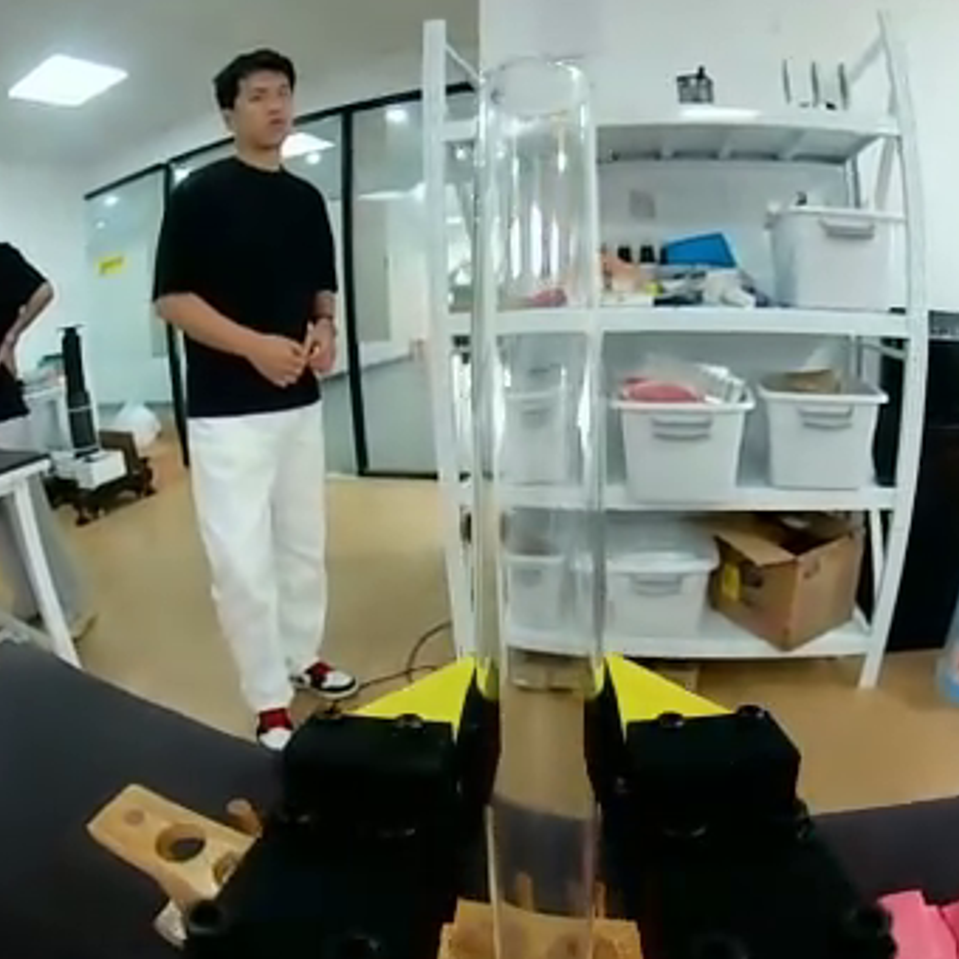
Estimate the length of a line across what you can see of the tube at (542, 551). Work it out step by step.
True size ≈ 2.0 cm
Endpoints: (475, 551), (602, 551)
Size in pixels = 602 − 475 = 127 px
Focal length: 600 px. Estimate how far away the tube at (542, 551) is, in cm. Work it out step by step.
Distance from the camera = focal length × true size ÷ size in pixels = 600 × 2.0 ÷ 127 = 9.4 cm
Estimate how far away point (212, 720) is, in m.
1.367
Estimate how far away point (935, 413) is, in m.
1.459
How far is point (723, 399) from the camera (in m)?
1.207
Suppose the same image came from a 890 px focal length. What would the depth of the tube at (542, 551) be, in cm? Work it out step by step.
Distance from the camera = focal length × true size ÷ size in pixels = 890 × 2.0 ÷ 127 = 14.0 cm
